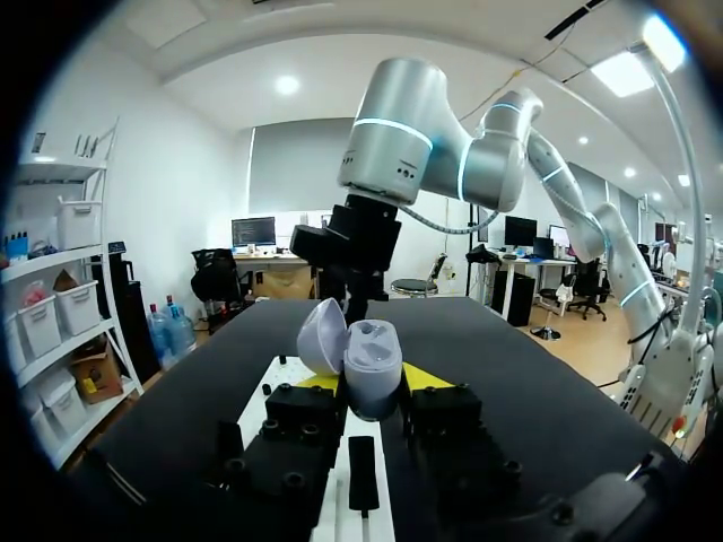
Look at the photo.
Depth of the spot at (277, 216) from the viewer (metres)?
about 2.77 m

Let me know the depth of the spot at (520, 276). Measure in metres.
about 2.16 m

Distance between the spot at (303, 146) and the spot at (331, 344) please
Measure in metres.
about 3.16 m

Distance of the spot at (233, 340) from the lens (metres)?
about 0.41 m

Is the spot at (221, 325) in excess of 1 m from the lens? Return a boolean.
true

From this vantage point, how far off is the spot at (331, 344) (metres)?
about 0.11 m

